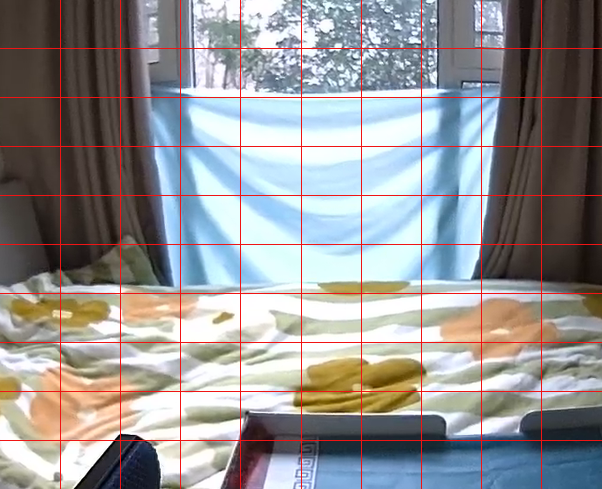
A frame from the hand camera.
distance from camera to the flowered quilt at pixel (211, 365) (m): 1.2
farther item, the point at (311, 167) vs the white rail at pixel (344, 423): point at (311, 167)
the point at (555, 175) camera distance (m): 1.5
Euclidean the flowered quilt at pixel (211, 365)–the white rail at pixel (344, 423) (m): 0.6
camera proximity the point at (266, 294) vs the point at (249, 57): point at (266, 294)
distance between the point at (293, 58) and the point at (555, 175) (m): 0.9
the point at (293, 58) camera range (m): 1.7
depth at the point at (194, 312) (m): 1.4
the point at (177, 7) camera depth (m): 1.7
